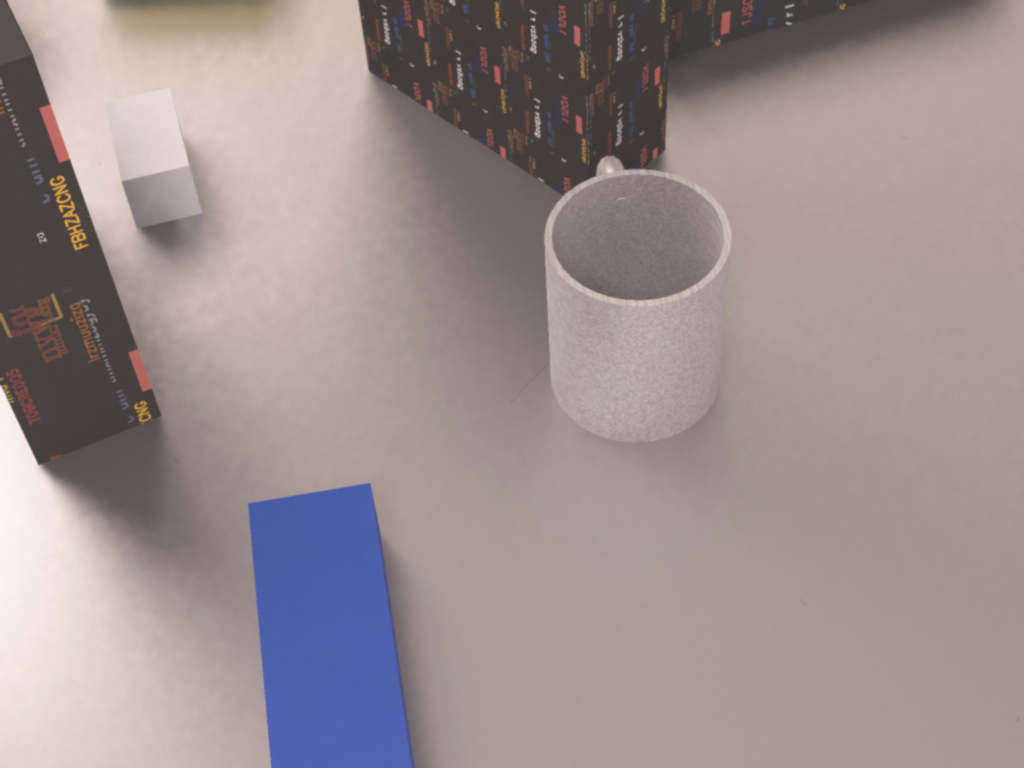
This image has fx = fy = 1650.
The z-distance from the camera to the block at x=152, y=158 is 0.806 m.
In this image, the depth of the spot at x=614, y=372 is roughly 0.692 m.
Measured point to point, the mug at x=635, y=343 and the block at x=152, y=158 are 0.278 m apart.
